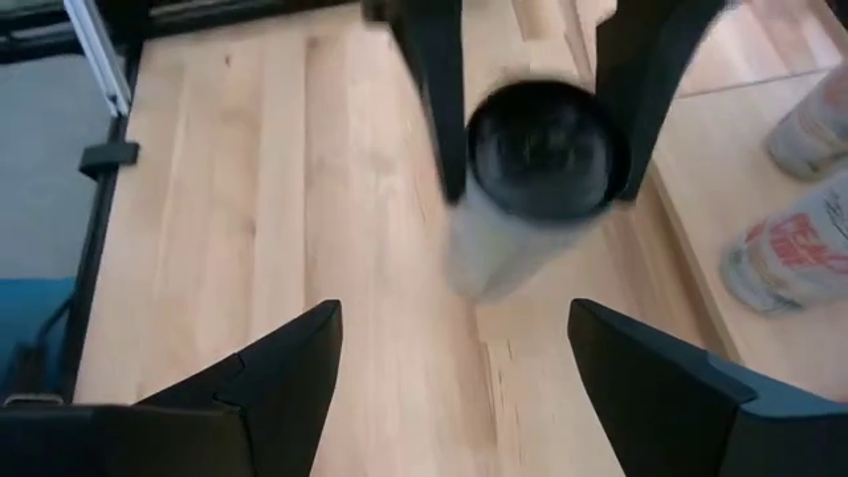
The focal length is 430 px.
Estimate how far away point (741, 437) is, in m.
0.057
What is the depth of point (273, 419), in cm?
6.7
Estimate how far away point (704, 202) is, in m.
0.306
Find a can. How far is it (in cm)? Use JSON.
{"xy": [785, 260], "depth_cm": 23.0}
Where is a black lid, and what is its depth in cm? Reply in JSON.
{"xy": [549, 159], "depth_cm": 13.8}
